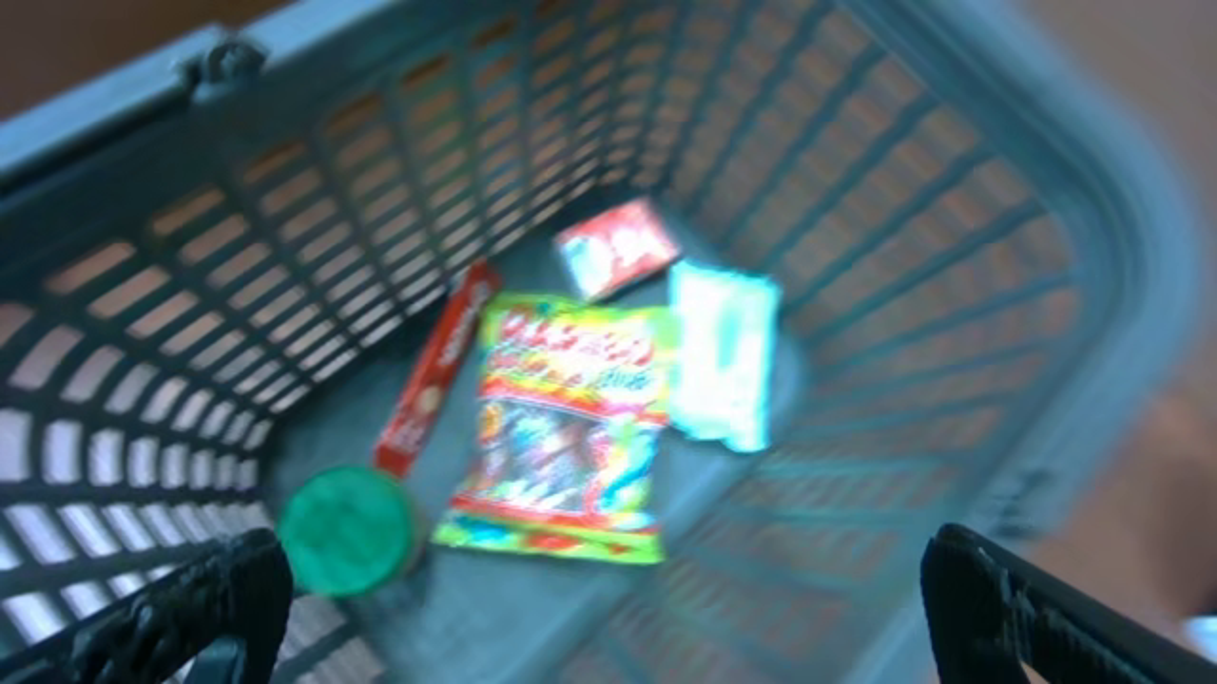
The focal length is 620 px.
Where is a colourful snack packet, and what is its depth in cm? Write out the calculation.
Location: (615, 247)
Edges: (600, 214), (633, 281)
Apparent size = √((633 − 600)² + (281 − 214)²) = 75 px
Physical size ≈ 5.5 cm
Depth = focal length × physical size ÷ apparent size = 620 × 5.5 ÷ 75 = 45.5 cm
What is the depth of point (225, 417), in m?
0.33
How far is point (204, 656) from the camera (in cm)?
7.8
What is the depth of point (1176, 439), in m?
0.53
